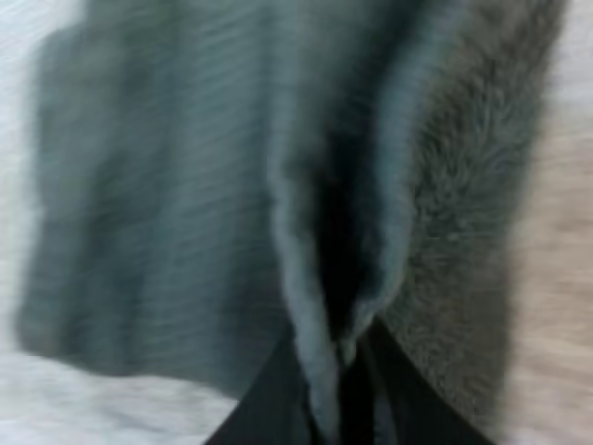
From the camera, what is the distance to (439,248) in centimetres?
15.1

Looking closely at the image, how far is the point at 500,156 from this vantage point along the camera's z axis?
14.9 centimetres

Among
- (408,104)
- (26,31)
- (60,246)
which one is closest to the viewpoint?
(408,104)

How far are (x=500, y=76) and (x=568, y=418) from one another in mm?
113

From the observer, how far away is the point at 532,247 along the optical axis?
5.84 inches

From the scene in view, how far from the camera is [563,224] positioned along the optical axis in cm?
14.9

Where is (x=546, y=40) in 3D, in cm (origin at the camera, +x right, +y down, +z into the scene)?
(6.1, -4.8, 14.4)

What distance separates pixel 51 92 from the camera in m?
0.177

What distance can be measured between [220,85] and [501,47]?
0.253ft

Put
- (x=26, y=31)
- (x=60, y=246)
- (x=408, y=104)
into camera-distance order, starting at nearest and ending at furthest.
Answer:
(x=408, y=104) < (x=60, y=246) < (x=26, y=31)

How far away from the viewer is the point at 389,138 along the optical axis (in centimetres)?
14.6

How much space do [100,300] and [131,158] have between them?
4.5 cm

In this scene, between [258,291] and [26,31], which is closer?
[258,291]

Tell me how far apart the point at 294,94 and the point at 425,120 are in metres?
0.037

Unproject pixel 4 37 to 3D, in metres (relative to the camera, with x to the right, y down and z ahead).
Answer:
(-0.118, -0.077, 0.224)

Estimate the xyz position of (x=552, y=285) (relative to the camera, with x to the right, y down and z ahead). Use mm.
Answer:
(65, 14, 147)

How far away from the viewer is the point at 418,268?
0.151 m

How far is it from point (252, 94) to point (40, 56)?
7.0 centimetres

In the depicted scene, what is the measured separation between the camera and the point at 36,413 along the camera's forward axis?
0.184m

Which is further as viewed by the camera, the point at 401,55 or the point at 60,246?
the point at 60,246

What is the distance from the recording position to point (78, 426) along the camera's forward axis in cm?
18.2

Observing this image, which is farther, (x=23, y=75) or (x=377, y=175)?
(x=23, y=75)

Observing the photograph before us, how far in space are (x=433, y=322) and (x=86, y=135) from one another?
0.117m
